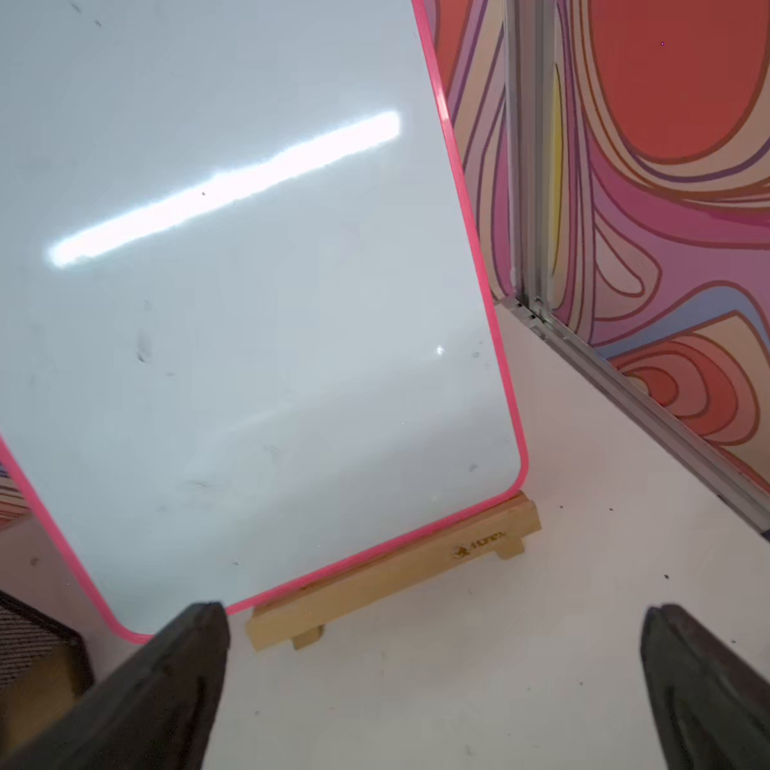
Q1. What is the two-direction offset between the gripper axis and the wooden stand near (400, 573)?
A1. 1.2 inches to the left, then 5.7 inches down

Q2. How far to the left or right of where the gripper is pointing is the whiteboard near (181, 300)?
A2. 5.7 inches to the left

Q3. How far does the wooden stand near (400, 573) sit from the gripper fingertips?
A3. 8.1 inches

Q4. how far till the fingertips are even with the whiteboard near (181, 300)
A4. 6.5 inches

